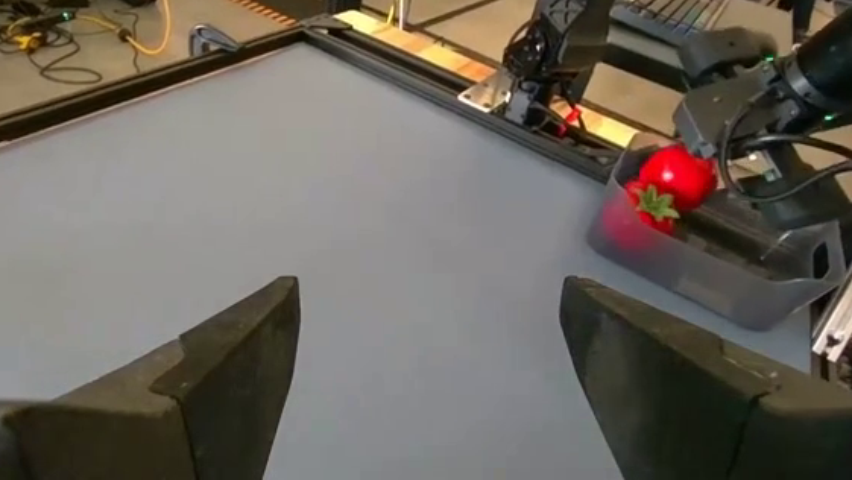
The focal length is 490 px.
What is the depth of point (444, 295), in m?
0.431
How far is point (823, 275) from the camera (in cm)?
44.6
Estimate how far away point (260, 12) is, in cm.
305.5
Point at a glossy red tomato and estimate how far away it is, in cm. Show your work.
Position in the image: (682, 175)
Opposite edges: (653, 153), (707, 195)
Apparent size = sqrt((707 - 653)^2 + (195 - 153)^2) = 68 px
Physical size ≈ 6.4 cm
Depth = focal length * physical size / apparent size = 490 * 6.4 / 68 = 46.1 cm
